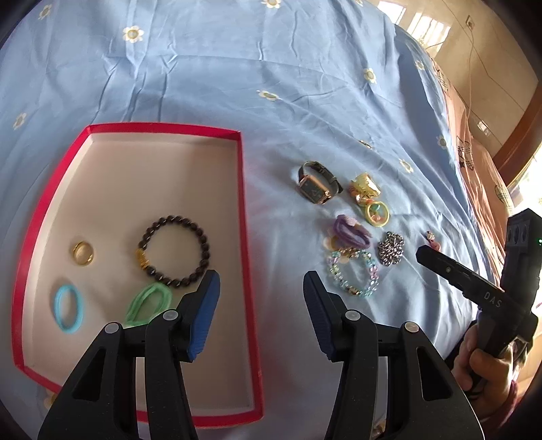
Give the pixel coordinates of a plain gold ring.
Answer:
(83,253)

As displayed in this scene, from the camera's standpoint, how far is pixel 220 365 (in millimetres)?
128

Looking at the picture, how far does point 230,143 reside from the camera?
248mm

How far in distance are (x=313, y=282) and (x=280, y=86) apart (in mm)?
414

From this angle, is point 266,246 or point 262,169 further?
point 262,169

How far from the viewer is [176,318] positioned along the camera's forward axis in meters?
0.072

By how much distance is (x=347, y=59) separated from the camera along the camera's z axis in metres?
0.392

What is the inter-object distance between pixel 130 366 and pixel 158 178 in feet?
0.622

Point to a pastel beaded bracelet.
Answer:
(352, 272)

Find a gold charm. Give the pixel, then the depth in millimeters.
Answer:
(142, 259), 151 millimeters

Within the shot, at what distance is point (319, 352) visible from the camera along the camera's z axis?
5.57 inches

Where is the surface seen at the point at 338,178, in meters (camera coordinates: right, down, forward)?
(0.109, -0.062, 0.275)

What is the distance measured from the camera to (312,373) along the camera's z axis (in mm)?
130

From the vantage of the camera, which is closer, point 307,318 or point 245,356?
point 245,356

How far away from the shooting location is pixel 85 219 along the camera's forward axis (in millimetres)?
153

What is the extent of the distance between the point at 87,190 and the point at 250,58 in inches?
16.03

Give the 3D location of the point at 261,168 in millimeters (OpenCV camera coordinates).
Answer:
(0, -66, 250)

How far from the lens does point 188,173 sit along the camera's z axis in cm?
21.6

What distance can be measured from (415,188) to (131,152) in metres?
0.458

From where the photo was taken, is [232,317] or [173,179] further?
[173,179]

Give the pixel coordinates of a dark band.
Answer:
[316, 182]
